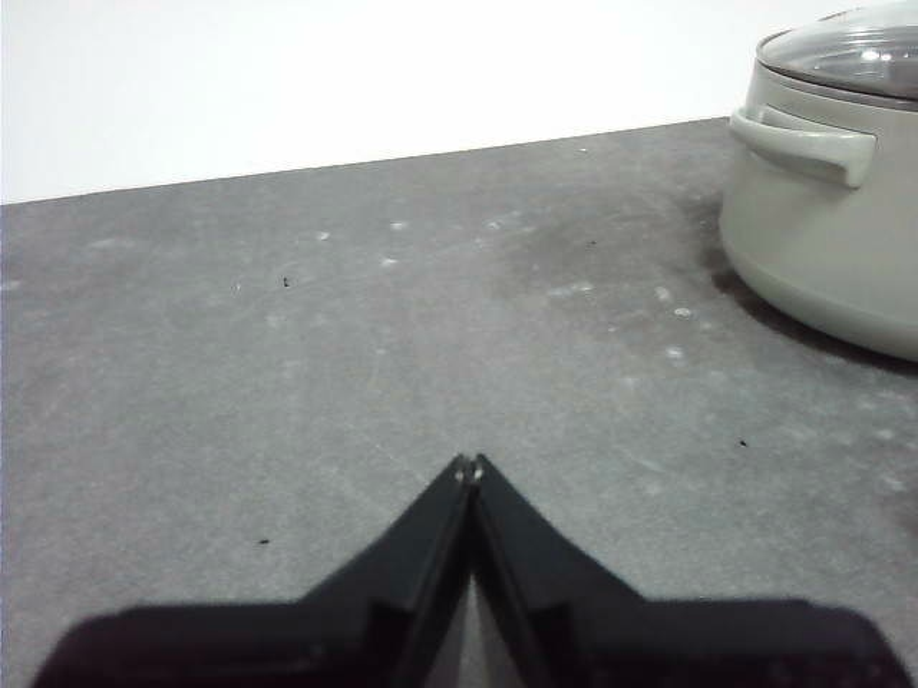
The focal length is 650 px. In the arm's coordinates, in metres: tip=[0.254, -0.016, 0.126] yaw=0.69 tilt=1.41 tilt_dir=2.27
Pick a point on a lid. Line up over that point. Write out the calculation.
Lid: at (862, 50)
Spot straight below the gripper: below the image
Offset right in the image ~ 0.252 m
Offset up in the image ~ 0.348 m
Image right, in the arm's axes = (cos(yaw), sin(yaw)) = (cos(0.69), sin(0.69)) = (0.771, 0.637)
Image up, in the arm's axes = (-sin(yaw), cos(yaw)) = (-0.637, 0.771)
Move = offset right * image right + offset up * image up = 0.252 * (0.771, 0.637) + 0.348 * (-0.637, 0.771) = (-0.027, 0.429) m
Target = tip + move = (0.254, -0.016) + (-0.027, 0.429) = (0.227, 0.413) m
Distance to move = sqrt((-0.027)**2 + 0.429**2) = 0.430 m
Lined up to begin with (within 0.02 m)? 0.430 >= 0.02, so no
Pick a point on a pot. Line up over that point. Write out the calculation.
Pot: at (821, 194)
Spot straight below the gripper: below the image
Offset right in the image ~ 0.172 m
Offset up in the image ~ 0.211 m
Image right, in the arm's axes = (cos(yaw), sin(yaw)) = (cos(0.69), sin(0.69)) = (0.771, 0.637)
Image up, in the arm's axes = (-sin(yaw), cos(yaw)) = (-0.637, 0.771)
Move = offset right * image right + offset up * image up = 0.172 * (0.771, 0.637) + 0.211 * (-0.637, 0.771) = (-0.002, 0.272) m
Target = tip + move = (0.254, -0.016) + (-0.002, 0.272) = (0.252, 0.256) m
Distance to move = sqrt((-0.002)**2 + 0.272**2) = 0.272 m
Lined up to begin with (within 0.02 m)? 0.272 >= 0.02, so no
